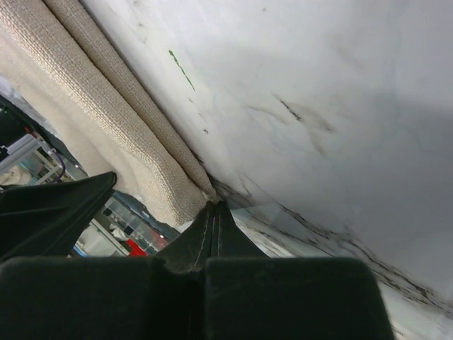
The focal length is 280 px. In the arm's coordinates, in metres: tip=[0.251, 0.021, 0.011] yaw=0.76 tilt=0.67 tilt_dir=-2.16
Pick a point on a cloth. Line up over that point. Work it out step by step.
Cloth: at (59, 59)
Where the gripper would land: (220, 203)
Offset right in the image ≈ -0.051 m
Offset up in the image ≈ 0.078 m
Image right, in the arm's axes = (cos(yaw), sin(yaw)) = (cos(0.76), sin(0.76)) = (0.725, 0.689)
Image up, in the arm's axes = (-sin(yaw), cos(yaw)) = (-0.689, 0.725)
Move = offset right · image right + offset up · image up = -0.051 · (0.725, 0.689) + 0.078 · (-0.689, 0.725) = (-0.091, 0.021) m
Target = tip + move = (0.251, 0.021) + (-0.091, 0.021) = (0.160, 0.042) m
Distance to move = √((-0.091)² + 0.021²) = 0.093 m
Lined up already (within 0.02 m)? 0.093 ≥ 0.02, so no
